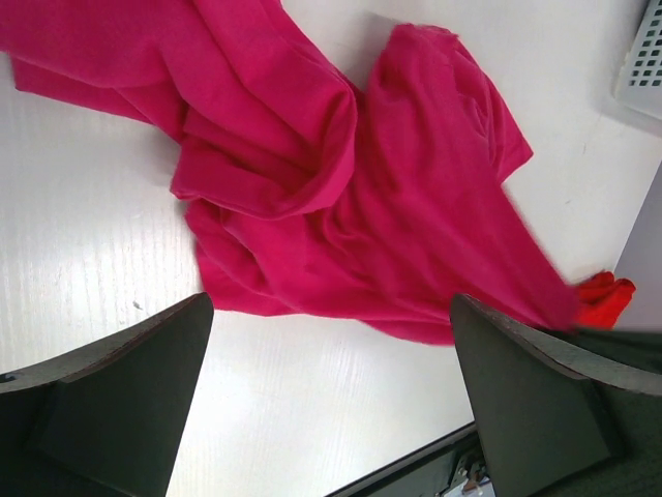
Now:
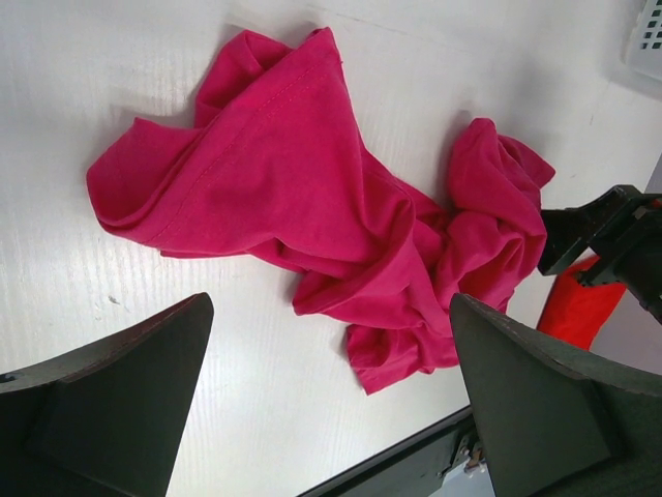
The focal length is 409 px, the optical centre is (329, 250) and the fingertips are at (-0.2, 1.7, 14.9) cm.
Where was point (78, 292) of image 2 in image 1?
[105, 296]
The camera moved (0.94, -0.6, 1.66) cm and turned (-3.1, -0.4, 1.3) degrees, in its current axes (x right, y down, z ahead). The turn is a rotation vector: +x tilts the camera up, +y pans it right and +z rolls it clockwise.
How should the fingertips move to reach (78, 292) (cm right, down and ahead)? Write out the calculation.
Same point in image 1: (105, 296)
Lens distortion: small
Corrected for the turn = (105, 296) rotated by (3.1, 0.4, -1.3) degrees = (111, 279)
Shift in x = 111 − 78 = 33 px
Pixels from centre = 111 − 329 = -218 px
Depth = (focal length × move right − pixels from centre × move ahead) ÷ shift = (409 × 0.94 − (-218) × 1.66) ÷ 33 = (384.46 − (-361.88)) ÷ 33 = 746.34 ÷ 33 = 22.6 cm
Right of the camera ≈ -14.0 cm
Down from the camera ≈ 2.4 cm
From the fingertips = (right, down, depth) − fingertips = (-14.0, 2.4, 22.6) − (-0.2, 1.7, 14.9) = (-13.8, 0.7, 7.7) cm
Between the fingers? no
